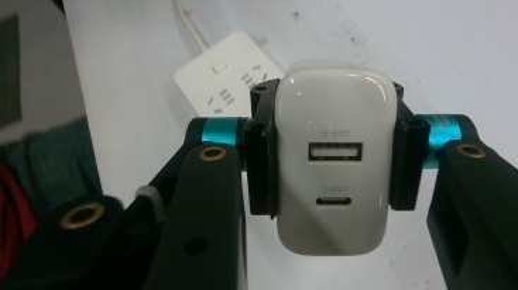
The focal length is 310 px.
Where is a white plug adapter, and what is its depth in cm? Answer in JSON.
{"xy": [335, 107], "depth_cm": 8.7}
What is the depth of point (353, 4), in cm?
35.1
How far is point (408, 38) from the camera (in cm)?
32.2
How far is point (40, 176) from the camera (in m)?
0.400
